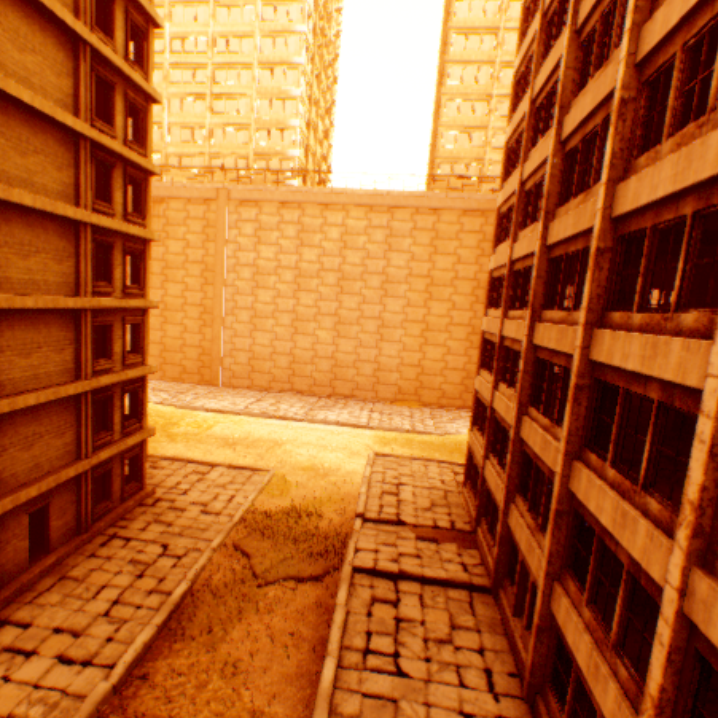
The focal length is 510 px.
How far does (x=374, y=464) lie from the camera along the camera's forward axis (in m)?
31.3

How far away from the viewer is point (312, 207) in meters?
46.6

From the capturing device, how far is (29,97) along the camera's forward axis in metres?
14.7

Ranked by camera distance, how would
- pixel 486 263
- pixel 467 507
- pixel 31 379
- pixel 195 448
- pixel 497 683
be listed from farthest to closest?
pixel 486 263 > pixel 195 448 > pixel 467 507 > pixel 31 379 > pixel 497 683

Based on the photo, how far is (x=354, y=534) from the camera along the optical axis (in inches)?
846

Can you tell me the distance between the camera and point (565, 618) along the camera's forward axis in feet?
37.1

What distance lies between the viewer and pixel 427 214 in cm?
4598

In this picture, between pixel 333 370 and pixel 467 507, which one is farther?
pixel 333 370

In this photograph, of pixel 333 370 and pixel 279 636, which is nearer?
pixel 279 636

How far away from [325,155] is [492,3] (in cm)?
2830

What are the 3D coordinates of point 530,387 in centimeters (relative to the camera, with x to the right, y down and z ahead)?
(542, 96, 1684)

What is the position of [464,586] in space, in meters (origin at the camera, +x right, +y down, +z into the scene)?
(3.65, 8.08, 17.99)

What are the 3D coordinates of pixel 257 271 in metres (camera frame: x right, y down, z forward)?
(-9.72, -8.11, 47.54)

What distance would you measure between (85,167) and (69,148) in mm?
783

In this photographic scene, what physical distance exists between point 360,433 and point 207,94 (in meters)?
42.0

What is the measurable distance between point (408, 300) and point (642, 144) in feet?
116

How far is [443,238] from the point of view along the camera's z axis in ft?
151

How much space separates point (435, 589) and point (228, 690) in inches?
315

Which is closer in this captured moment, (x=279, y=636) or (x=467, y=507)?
(x=279, y=636)

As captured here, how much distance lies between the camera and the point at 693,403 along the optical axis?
789 cm

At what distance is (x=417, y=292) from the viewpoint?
4667cm

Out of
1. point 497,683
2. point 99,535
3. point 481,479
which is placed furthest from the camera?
point 481,479

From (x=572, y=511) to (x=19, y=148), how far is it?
18306 mm
